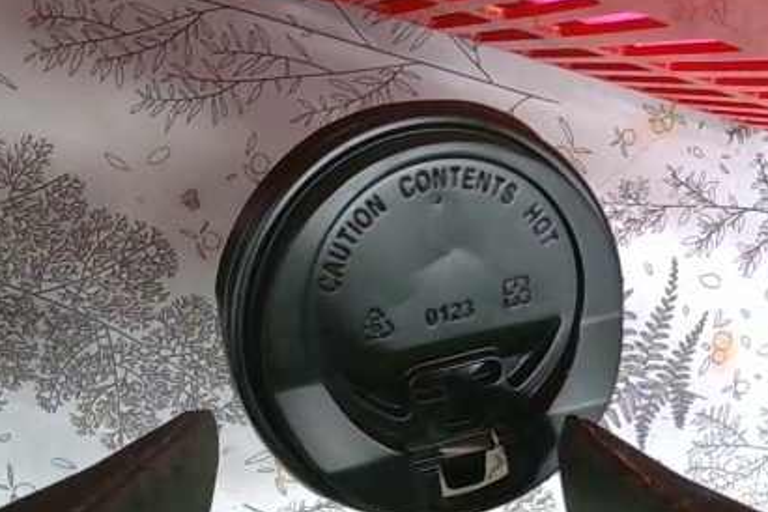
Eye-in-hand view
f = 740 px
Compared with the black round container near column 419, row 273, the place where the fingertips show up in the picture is lower.
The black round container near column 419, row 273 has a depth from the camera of 0.14 m.
